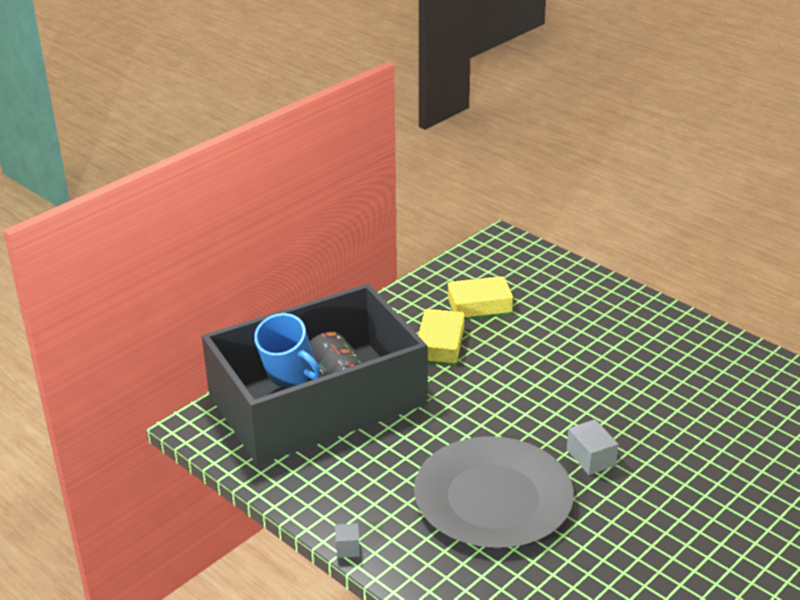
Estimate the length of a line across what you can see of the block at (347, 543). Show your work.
Real size ≈ 4.4 cm
Edges: (346, 524), (348, 556)
Apparent size = √((348 - 346)² + (556 - 524)²) = 32 px
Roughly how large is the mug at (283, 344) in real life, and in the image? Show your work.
Real size ≈ 11.3 cm
Edges: (273, 316), (298, 384)
Apparent size = √((298 - 273)² + (384 - 316)²) = 72 px
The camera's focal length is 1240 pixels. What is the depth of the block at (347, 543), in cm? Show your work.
Depth = focal length × real size / apparent size = 1240 × 4.4 / 32 = 170.5 cm
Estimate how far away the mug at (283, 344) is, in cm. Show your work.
Depth = focal length × real size / apparent size = 1240 × 11.3 / 72 = 194.6 cm
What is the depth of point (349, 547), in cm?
172.2
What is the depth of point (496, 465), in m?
1.88
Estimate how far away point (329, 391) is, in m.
1.88
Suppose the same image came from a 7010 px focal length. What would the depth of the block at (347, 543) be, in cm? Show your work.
Depth = focal length × real size / apparent size = 7010 × 4.4 / 32 = 963.9 cm
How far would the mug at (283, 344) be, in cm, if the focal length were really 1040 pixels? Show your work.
Depth = focal length × real size / apparent size = 1040 × 11.3 / 72 = 163.2 cm
